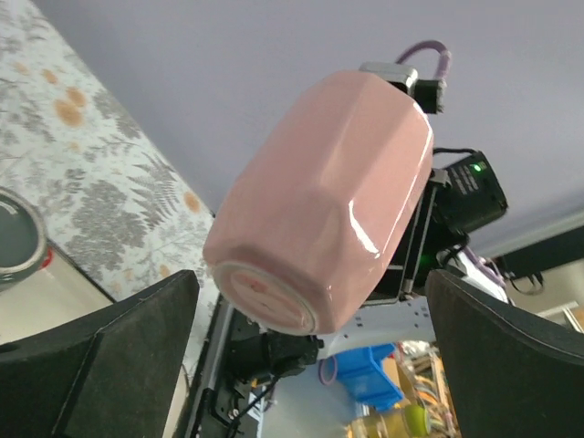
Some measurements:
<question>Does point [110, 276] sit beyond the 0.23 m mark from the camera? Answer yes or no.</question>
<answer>yes</answer>
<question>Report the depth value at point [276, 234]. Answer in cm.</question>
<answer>around 14.1 cm</answer>
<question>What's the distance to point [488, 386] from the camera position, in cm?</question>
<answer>around 9.3 cm</answer>
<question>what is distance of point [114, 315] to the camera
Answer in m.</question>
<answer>around 0.098 m</answer>
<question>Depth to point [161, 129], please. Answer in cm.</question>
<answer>around 71.8 cm</answer>
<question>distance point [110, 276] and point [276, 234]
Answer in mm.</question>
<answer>around 420 mm</answer>
